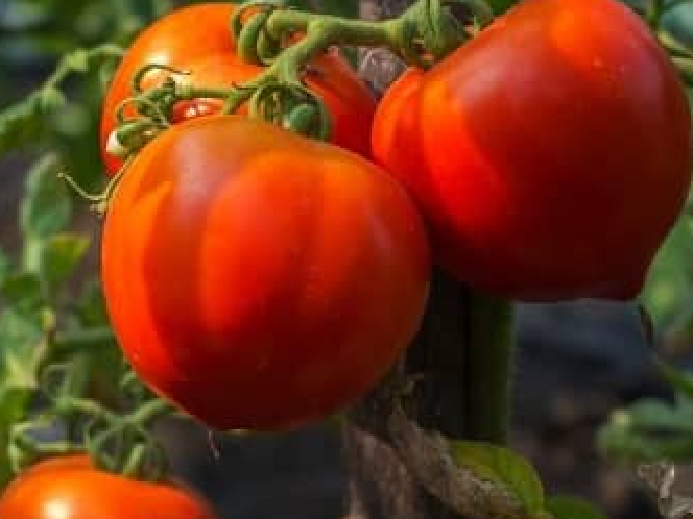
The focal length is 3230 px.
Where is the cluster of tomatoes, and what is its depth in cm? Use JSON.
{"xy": [324, 276], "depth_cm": 76.4}
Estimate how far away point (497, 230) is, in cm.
78.0
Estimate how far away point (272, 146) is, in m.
0.77
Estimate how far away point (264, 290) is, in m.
0.77
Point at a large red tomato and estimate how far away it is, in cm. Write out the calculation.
Pixel: (259, 274)
Endpoints: (109, 207), (414, 332)
Size in the image = √((414 − 109)² + (332 − 207)²) = 330 px
Actual size ≈ 7.9 cm
Depth = focal length × actual size ÷ size in the image = 3230 × 7.9 ÷ 330 = 77.3 cm
